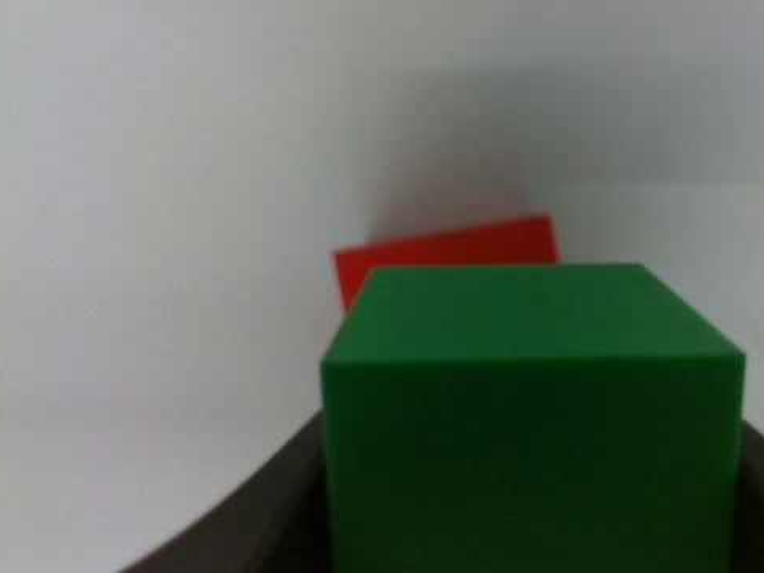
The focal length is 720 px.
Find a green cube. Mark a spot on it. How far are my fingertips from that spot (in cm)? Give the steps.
Where the fingertips would meet: pixel (525, 484), depth ≈ 11.9 cm
Green cube: pixel (532, 382), depth ≈ 9.2 cm
Forward = object depth − fingertip depth = 9.2 − 11.9 = -2.7 cm
Right of the fingertips ≈ -0.1 cm
Down from the fingertips ≈ -2.0 cm
Straight-line distance = √(forward² + right² + down²) = √((-2.7)² + (-0.1)² + (-2.0)²) = 3.4 cm
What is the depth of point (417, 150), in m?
0.204
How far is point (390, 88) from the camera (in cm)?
20.4
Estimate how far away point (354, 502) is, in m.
0.094
